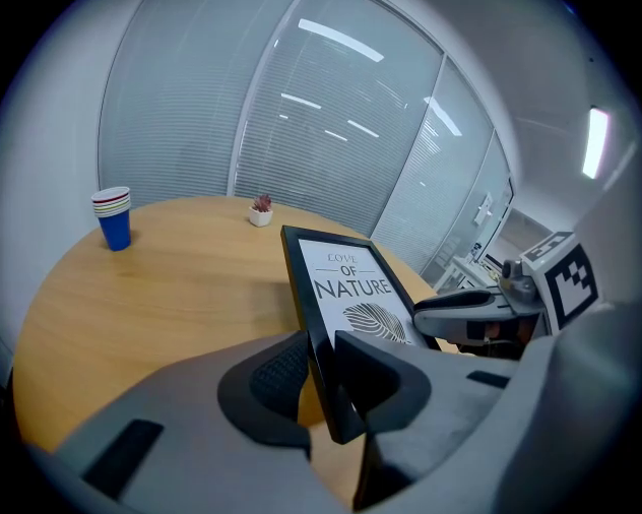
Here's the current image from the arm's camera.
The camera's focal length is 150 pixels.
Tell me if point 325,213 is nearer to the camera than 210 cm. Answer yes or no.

yes

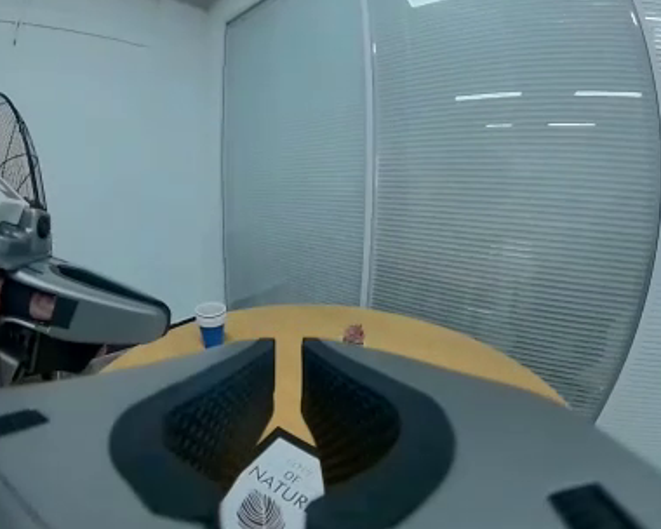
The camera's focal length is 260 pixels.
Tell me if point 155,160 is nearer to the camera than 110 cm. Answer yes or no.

no

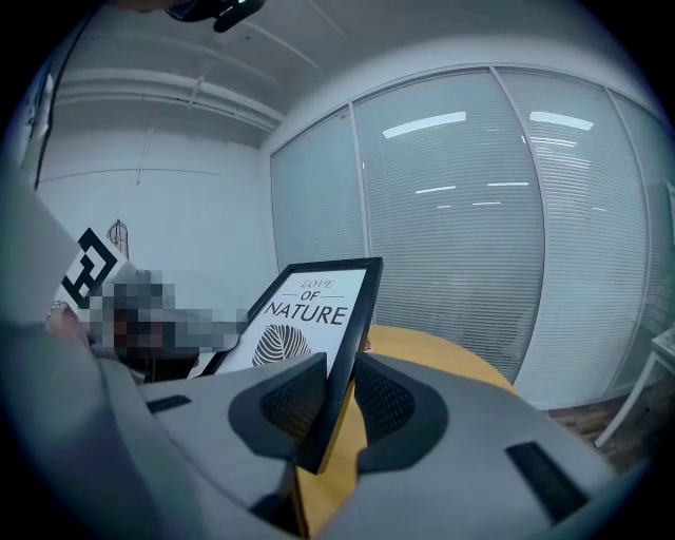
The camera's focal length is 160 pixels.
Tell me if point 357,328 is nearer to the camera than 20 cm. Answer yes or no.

yes

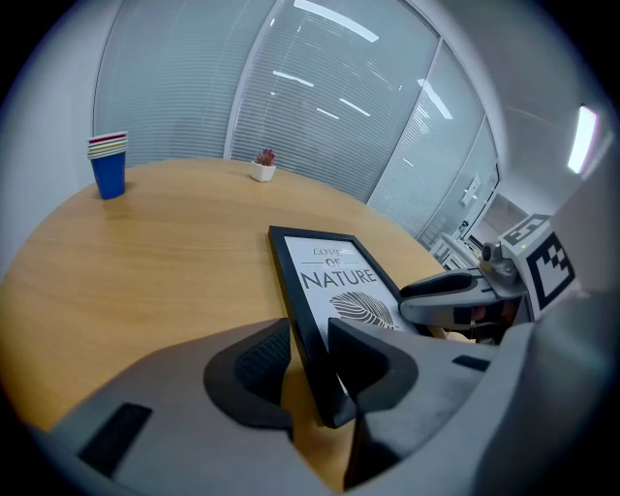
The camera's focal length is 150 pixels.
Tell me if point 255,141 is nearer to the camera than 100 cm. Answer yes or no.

yes

